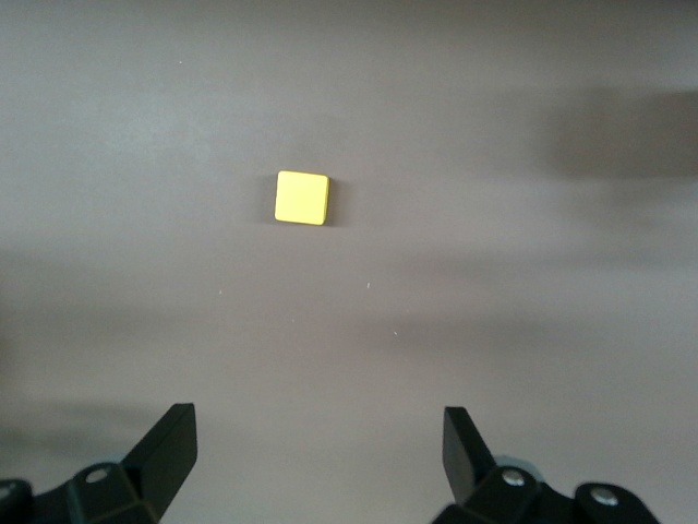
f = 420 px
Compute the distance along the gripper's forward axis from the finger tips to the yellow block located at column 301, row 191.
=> The fingertips would draw level with the yellow block located at column 301, row 191 after a forward move of 10.7 in.
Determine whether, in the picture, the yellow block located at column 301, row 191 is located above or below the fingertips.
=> The yellow block located at column 301, row 191 appears above the fingertips in the picture.
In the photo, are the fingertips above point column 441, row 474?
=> Yep.
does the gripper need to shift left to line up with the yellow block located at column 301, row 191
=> Yep.
